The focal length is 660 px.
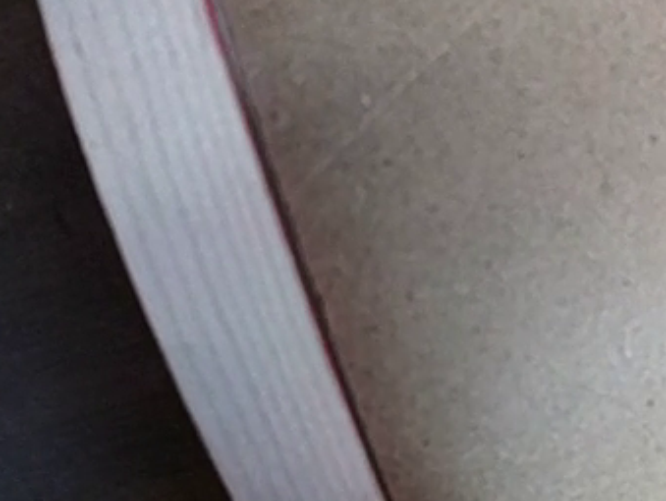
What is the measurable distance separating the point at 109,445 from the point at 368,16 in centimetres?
6.7

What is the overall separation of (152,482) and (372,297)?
4.4 centimetres

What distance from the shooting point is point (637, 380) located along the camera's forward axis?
0.08 meters

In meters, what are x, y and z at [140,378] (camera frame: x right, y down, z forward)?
(-0.026, 0.017, 0.087)

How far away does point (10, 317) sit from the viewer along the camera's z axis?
8.3 cm

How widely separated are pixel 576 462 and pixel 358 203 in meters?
0.05

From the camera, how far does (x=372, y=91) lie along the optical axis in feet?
0.24

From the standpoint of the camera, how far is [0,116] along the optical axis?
0.257 feet

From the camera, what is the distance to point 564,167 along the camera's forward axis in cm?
7.6

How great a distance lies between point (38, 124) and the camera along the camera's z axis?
0.08 meters

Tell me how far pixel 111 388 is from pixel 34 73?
0.141 feet

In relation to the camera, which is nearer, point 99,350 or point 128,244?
point 128,244

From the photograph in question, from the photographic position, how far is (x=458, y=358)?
0.257 ft

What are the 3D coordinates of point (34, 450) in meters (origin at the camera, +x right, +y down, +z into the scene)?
(-0.044, 0.028, 0.087)

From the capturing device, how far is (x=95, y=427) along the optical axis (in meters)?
0.09

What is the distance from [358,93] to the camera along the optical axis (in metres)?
0.07

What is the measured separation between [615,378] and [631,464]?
0.049ft

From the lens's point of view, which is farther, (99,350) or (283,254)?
(99,350)

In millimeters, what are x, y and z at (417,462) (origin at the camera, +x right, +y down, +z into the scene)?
(10, 27, 80)
